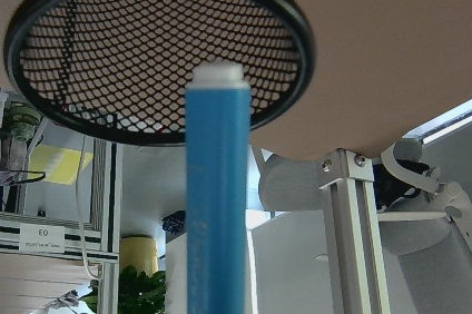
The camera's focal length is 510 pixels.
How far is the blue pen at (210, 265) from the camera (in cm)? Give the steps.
Real span ≈ 1.2 cm
Endpoints: (187, 265), (245, 265)
Apparent span = 245 − 187 = 58 px
Depth = focal length × real span / apparent span = 510 × 1.2 / 58 = 10.6 cm
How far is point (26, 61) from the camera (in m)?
0.156
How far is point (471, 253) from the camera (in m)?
1.420
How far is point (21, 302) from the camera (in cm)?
146.6
